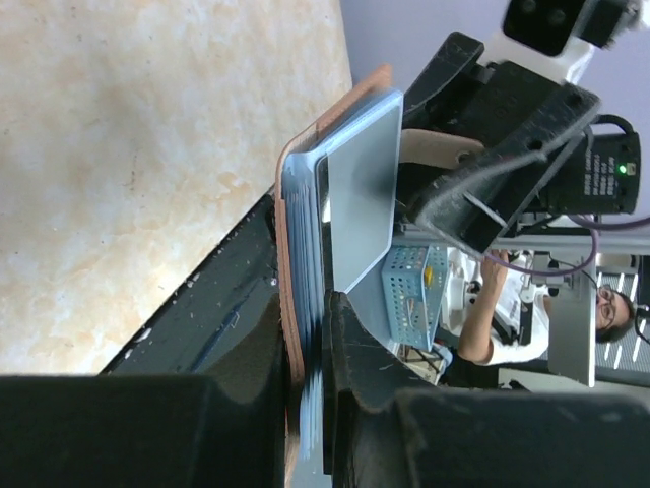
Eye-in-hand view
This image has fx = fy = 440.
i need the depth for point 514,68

Point 514,68 appears at a camera distance of 250 mm.

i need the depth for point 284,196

Point 284,196 appears at a camera distance of 107 mm.

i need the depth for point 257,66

Point 257,66 appears at a camera distance of 438 mm.

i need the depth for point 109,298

Point 109,298 appears at a camera distance of 283 mm.

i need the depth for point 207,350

Point 207,350 appears at a camera distance of 373 mm.

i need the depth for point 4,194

Point 4,194 appears at a camera distance of 218 mm.

